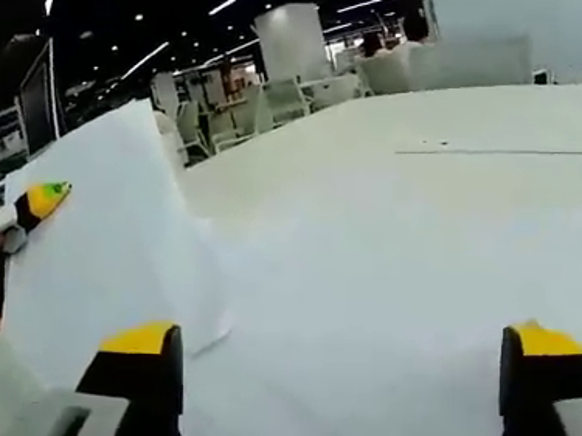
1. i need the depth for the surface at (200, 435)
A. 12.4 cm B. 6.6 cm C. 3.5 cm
A.
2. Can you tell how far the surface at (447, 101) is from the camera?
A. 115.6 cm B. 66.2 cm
B.
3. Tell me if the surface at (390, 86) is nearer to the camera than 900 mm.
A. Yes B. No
B.
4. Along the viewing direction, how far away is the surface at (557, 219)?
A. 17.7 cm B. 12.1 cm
A.
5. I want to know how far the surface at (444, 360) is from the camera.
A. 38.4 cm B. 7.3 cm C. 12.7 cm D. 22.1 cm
C.
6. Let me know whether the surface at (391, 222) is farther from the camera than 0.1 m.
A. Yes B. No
A.
